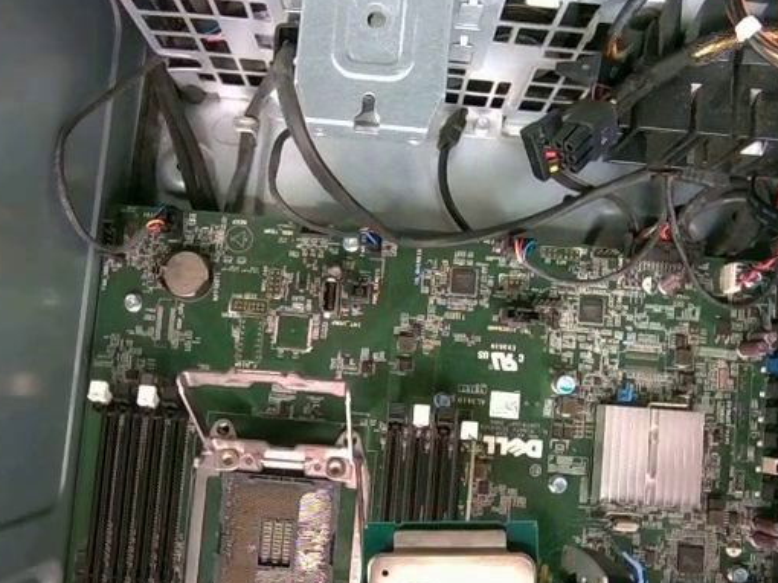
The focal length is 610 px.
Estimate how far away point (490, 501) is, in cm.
26.6
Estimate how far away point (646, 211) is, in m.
0.28
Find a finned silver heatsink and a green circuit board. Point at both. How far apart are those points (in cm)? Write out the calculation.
Finned silver heatsink: at (647, 446), depth ≈ 26.1 cm
Green circuit board: at (438, 330), depth ≈ 26.9 cm
Offset across the image ≈ 10.3 cm
Depth offset = 26.9 - 26.1 = 0.8 cm
Straight-line distance = √(offset across the image² + depth offset²) = √(10.3² + 0.8²) = 10.3 cm
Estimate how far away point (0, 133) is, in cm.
19.6
